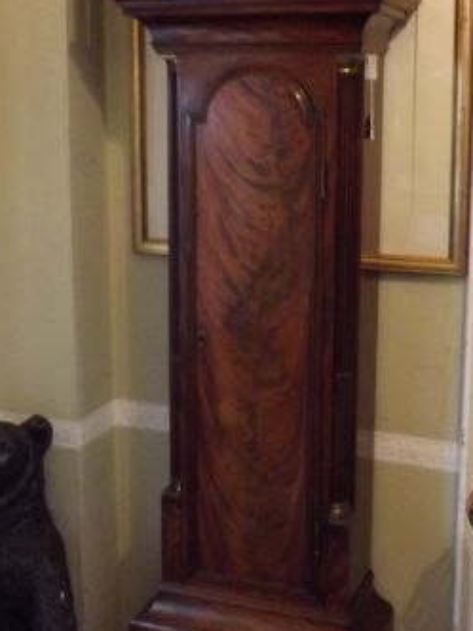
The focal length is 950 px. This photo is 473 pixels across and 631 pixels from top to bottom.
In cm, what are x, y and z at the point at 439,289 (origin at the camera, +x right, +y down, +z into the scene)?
(35, -4, 163)

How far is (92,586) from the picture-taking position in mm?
1889

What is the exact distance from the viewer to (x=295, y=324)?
4.80 ft

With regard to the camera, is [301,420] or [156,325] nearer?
[301,420]

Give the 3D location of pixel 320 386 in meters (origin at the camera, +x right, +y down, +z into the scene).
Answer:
(0.13, 0.11, 1.47)

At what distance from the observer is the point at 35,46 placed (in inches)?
65.6

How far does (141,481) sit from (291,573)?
481 mm

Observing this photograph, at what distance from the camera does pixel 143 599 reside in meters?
2.01

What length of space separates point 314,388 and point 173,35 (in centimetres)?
58

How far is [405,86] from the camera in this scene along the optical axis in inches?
61.5

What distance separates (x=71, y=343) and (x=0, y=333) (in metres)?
0.15

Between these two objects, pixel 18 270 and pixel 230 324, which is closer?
pixel 230 324

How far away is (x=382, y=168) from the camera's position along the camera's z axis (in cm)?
160

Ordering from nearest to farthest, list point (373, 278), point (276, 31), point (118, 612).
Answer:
point (276, 31) → point (373, 278) → point (118, 612)

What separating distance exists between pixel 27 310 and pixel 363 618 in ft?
2.65

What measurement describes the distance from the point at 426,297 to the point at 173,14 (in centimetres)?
65

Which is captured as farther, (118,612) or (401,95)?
(118,612)

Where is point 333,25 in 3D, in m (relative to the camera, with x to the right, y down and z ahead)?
(0.14, -0.42, 1.33)

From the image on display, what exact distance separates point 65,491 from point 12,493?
0.48ft

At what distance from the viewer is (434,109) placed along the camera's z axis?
5.12ft

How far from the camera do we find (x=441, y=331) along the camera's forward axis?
64.8 inches

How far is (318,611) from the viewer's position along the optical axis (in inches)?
61.2

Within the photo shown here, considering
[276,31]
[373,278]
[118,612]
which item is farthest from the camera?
[118,612]
